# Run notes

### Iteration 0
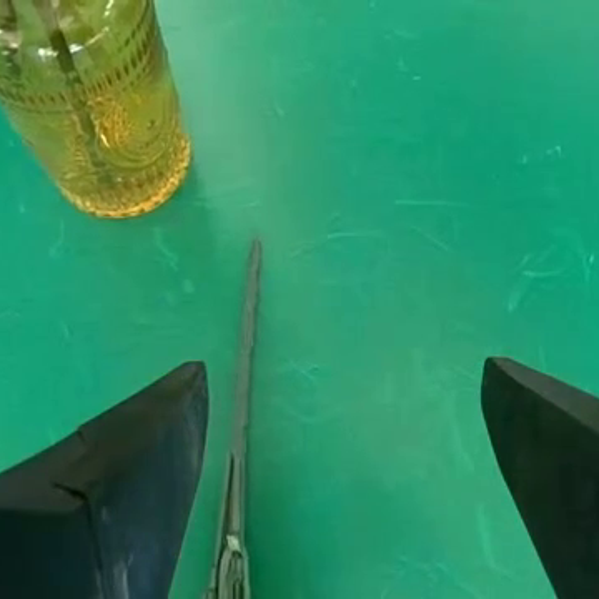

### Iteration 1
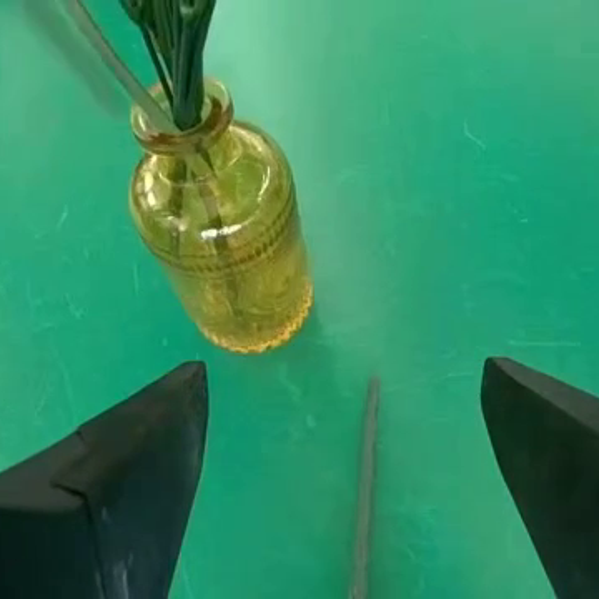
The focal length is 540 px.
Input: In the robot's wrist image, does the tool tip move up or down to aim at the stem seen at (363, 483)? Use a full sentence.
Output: In the gripper's camera frame, the direction toward the stem seen at (363, 483) is down.
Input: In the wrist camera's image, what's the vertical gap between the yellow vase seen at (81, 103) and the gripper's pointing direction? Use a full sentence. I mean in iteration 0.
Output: According to the wrist camera, the yellow vase seen at (81, 103) sits relative to the claw's center line at 5.3cm up.
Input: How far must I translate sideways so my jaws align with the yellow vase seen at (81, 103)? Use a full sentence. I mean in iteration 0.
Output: The sideways correction needed to align the end effector with the yellow vase seen at (81, 103) is 7.6cm left.
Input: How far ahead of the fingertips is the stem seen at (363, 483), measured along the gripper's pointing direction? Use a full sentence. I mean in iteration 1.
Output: The forward distance from the fingertips along the gripper's pointing direction to the stem seen at (363, 483) is 9.0cm.
